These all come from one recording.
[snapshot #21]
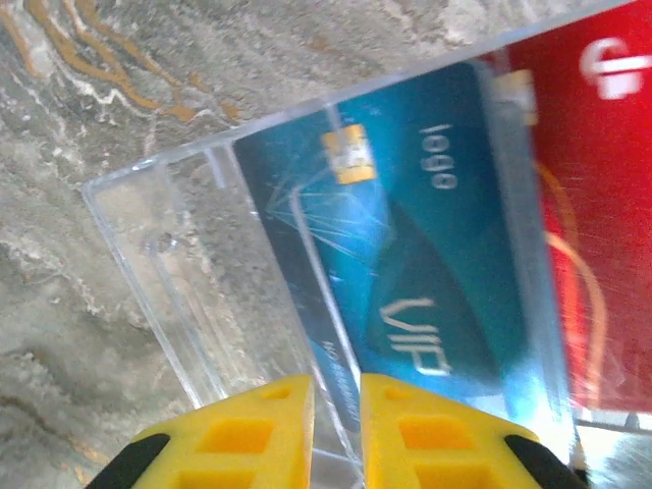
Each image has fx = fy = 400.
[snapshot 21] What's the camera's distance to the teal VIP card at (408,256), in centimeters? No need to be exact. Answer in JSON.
{"answer_cm": 8}
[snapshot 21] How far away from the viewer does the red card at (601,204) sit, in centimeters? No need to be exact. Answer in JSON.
{"answer_cm": 8}
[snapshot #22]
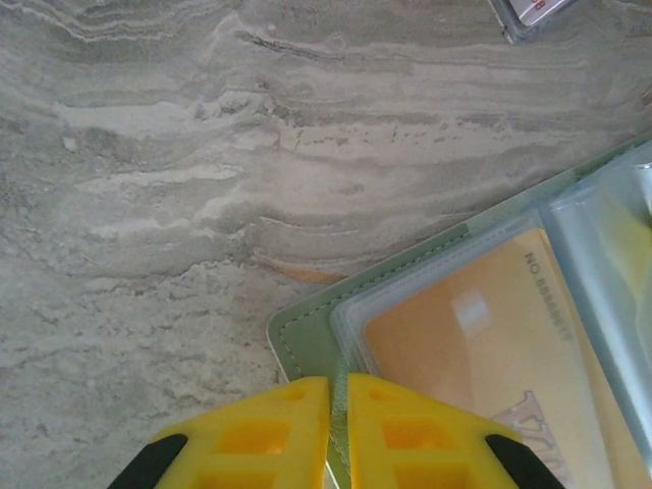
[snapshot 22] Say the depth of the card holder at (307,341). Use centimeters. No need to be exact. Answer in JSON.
{"answer_cm": 9}
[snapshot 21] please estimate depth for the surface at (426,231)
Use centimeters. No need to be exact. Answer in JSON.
{"answer_cm": 8}
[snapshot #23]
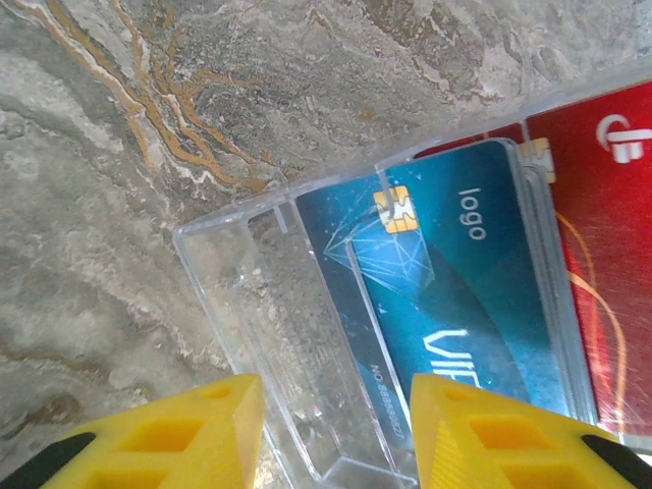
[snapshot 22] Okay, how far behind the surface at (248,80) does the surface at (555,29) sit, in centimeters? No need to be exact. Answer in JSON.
{"answer_cm": 3}
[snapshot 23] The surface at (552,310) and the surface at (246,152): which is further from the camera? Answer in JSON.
{"answer": "surface at (246,152)"}
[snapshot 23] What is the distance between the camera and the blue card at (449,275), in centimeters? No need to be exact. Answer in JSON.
{"answer_cm": 9}
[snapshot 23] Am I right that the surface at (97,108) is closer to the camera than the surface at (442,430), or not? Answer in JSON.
{"answer": false}
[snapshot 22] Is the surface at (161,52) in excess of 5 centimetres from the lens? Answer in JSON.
{"answer": true}
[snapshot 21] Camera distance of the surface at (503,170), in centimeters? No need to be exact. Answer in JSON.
{"answer_cm": 7}
